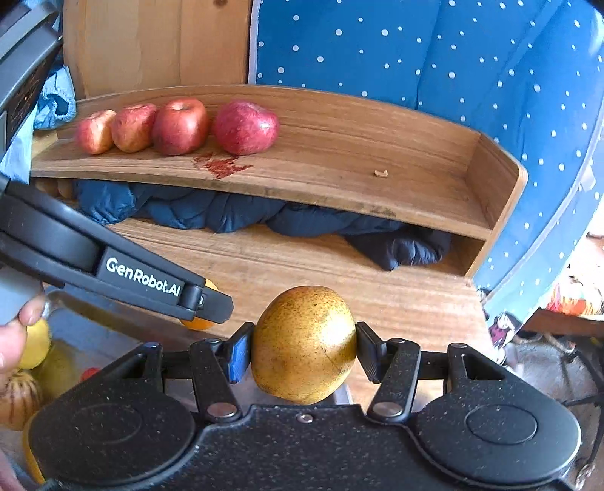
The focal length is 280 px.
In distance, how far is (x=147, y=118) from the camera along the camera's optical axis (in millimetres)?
261

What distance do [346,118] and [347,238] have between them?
138 mm

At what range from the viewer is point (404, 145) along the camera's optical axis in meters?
0.299

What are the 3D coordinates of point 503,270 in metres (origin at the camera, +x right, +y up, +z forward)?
(0.309, -0.016, 0.364)

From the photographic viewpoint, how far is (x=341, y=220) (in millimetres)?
292

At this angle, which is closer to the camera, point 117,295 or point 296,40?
point 117,295

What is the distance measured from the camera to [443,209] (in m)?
0.254

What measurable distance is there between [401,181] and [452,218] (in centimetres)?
6.9

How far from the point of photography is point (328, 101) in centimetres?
28.0

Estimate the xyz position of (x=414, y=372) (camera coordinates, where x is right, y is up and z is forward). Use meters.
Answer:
(0.032, -0.033, 0.074)

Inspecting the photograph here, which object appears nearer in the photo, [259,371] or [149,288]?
[149,288]

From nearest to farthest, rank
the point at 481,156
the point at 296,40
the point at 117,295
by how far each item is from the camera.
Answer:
the point at 117,295, the point at 296,40, the point at 481,156

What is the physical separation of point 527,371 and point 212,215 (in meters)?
1.422

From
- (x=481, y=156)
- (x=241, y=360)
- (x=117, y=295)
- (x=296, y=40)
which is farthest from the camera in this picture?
(x=481, y=156)

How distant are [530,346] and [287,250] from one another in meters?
1.441

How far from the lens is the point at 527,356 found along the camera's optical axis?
996 millimetres

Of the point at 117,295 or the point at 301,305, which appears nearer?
the point at 117,295

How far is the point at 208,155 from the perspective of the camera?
28.4cm

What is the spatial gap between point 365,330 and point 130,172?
0.936 ft

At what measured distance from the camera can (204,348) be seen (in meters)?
0.088

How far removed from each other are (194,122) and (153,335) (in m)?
0.215

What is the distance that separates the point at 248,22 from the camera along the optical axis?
0.232 m

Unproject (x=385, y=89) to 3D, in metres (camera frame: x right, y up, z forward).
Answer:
(0.091, 0.195, 0.271)
